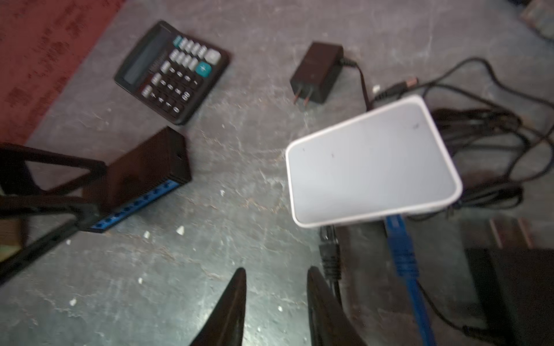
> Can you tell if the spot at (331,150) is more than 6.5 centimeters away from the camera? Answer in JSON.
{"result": true}
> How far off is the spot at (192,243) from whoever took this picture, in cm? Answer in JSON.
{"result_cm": 19.9}
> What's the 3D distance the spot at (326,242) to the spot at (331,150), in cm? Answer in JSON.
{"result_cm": 6.4}
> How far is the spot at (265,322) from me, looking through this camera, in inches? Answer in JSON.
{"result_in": 6.0}
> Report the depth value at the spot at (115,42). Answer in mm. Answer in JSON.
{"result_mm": 449}
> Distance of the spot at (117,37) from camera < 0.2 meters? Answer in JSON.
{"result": false}
